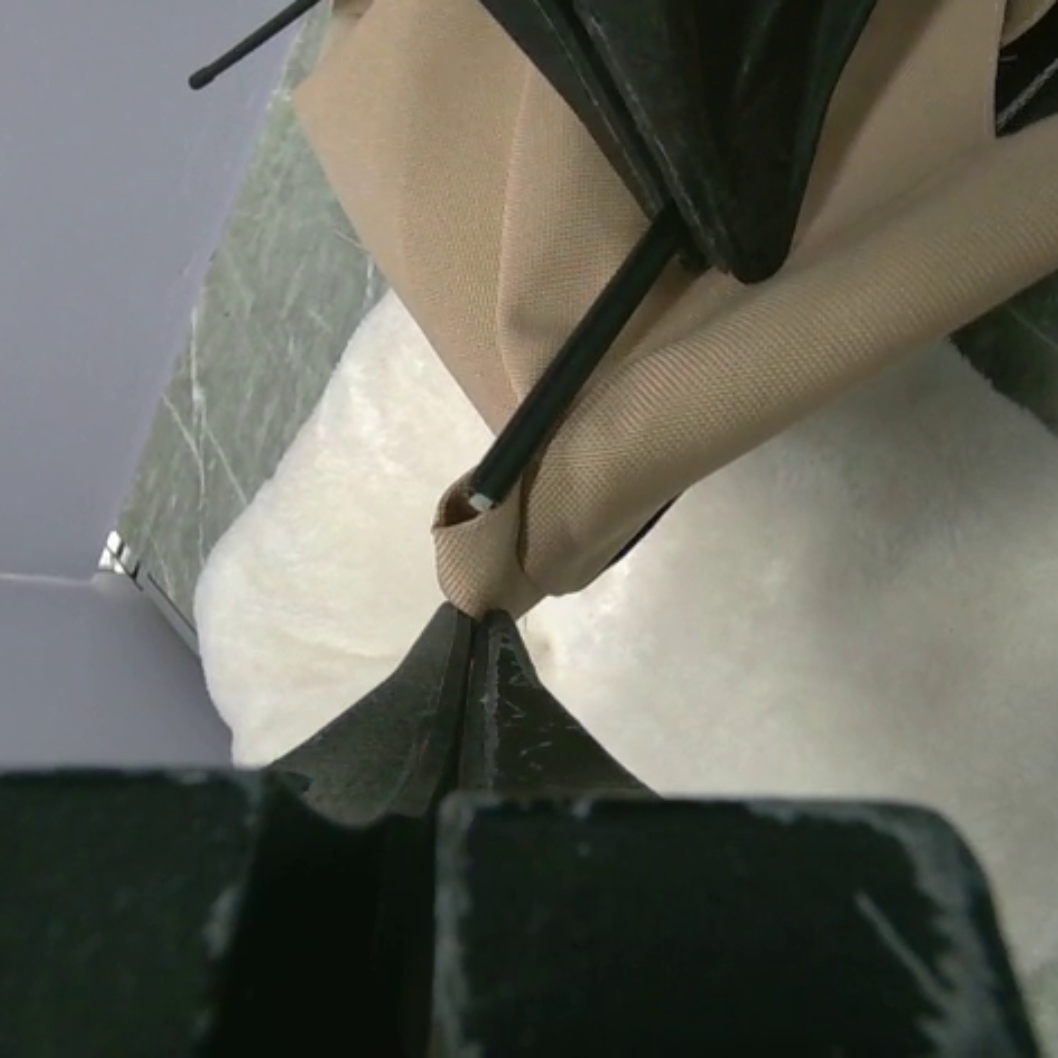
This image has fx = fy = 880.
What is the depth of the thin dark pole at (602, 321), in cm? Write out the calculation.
Physical size: about 5.8 cm
Edges: (473, 508), (678, 213)
Size in the image = sqrt((678 - 473)^2 + (508 - 213)^2) = 359 px
Distance = focal length * physical size / size in the image = 880 * 5.8 / 359 = 14.2 cm
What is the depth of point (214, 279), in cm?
61.2
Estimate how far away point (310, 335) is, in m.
0.543
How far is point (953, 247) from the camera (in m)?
0.121
